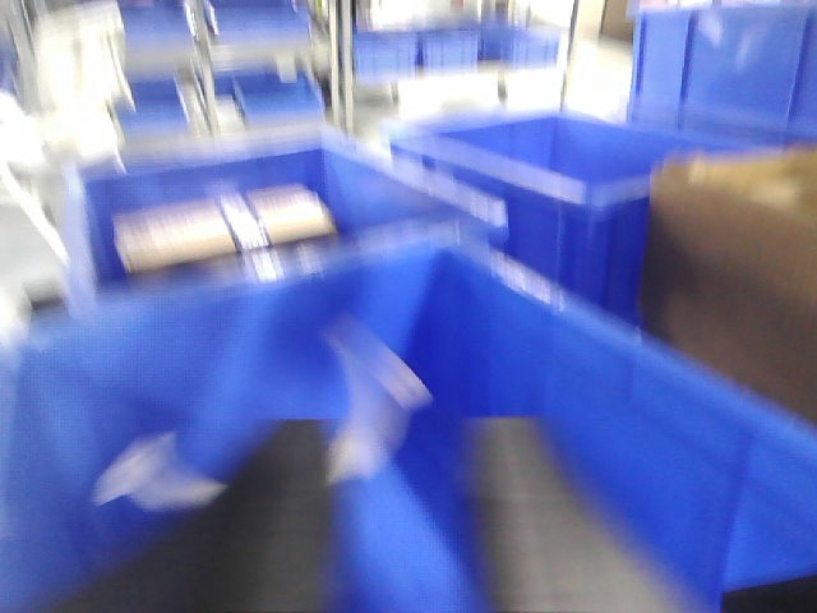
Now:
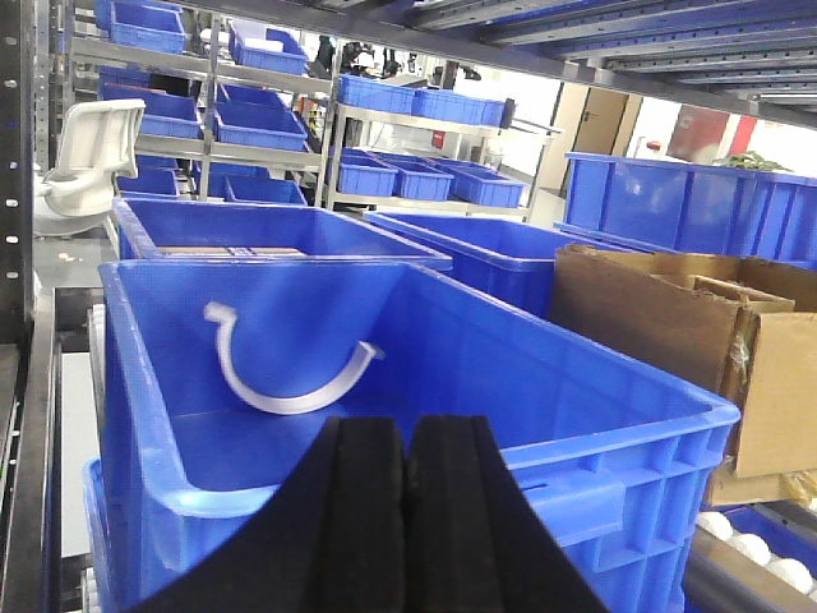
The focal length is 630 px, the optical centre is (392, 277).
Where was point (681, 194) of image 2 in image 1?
[796, 53]
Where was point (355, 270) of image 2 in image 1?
[375, 269]
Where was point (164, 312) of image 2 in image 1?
[111, 386]
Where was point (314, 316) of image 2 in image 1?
[328, 340]
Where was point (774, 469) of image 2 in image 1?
out of view
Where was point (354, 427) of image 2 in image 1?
on the gripper
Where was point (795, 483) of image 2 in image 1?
out of view
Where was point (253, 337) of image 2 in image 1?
[248, 387]
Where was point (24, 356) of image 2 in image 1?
out of view
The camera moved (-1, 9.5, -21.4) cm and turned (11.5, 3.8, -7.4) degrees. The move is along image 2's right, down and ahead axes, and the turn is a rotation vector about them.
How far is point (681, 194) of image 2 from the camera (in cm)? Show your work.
Same point in image 1: (796, 53)
Lens distortion: small
With the camera's turn undone = (796, 53) rotated by (-11.5, -3.8, 7.4) degrees = (740, 239)
Parallax in x = 740 - 681 = 59 px
Pixels from centre = 740 - 392 = 348 px
Depth = (focal length * move right - pixels from centre * move ahead) / parallax = (630 * (-1) - 348 * (-21.4)) / 59 = (-630 - (-7447.2)) / 59 = 6817.2 / 59 = 115.5 cm
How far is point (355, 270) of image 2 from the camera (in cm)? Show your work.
Same point in image 1: (375, 269)
Lens distortion: small
With the camera's turn undone = (375, 269) rotated by (-11.5, -3.8, 7.4) degrees = (325, 392)
Parallax in y = 392 - 270 = 122 px
Pixels from centre = 392 - 277 = 115 px
Depth = (focal length * move down - pixels from centre * move ahead) / parallax = (630 * 9.5 - 115 * (-21.4)) / 122 = (5985 - (-2461)) / 122 = 8446 / 122 = 69.2 cm
